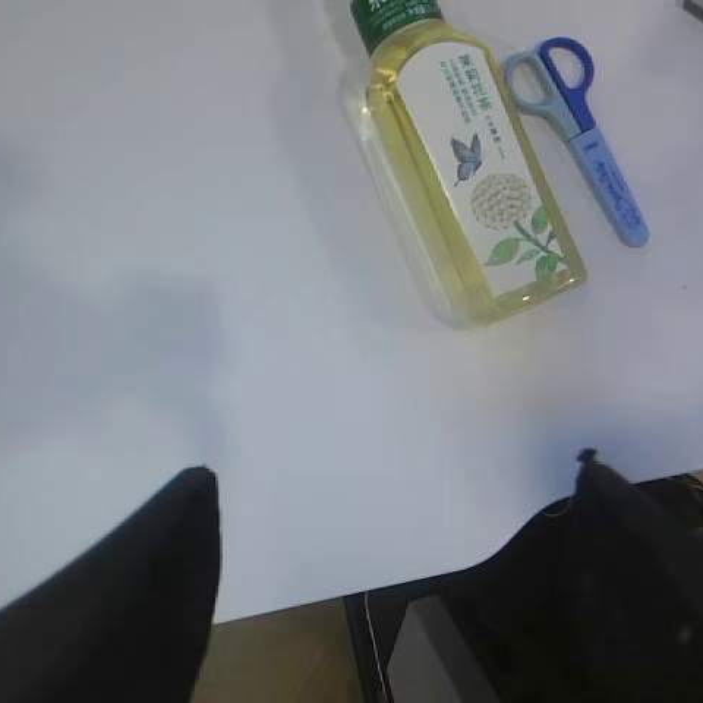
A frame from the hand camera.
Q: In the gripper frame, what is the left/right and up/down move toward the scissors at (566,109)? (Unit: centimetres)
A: To line the gripper up with the scissors at (566,109) in its own frame, it should move 9.5 cm to the right and 4.2 cm up.
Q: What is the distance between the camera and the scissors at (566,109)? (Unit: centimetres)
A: Its depth is about 39.4 cm.
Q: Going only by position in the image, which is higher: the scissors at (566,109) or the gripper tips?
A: In the image, the scissors at (566,109) appears higher than the gripper tips.
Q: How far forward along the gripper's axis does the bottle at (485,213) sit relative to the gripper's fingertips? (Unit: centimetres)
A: 22.2 cm forward.
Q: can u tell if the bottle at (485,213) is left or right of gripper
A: Hmm, right.
